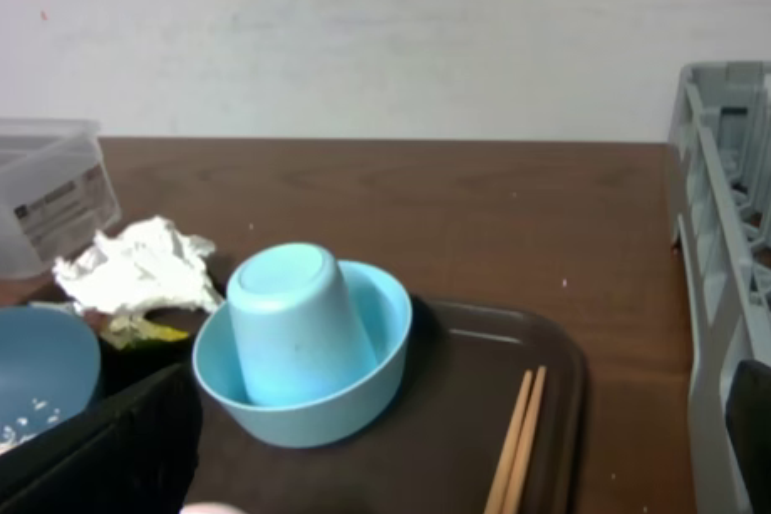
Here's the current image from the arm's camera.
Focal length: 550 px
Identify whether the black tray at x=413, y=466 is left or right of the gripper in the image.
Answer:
left
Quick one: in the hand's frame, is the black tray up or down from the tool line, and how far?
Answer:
down by 0.160 m
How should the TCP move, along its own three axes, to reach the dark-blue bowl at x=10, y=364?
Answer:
left by 0.283 m, then down by 0.160 m, then forward by 0.199 m
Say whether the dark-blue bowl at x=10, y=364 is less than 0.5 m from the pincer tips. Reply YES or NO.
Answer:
YES
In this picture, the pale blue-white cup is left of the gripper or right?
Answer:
left
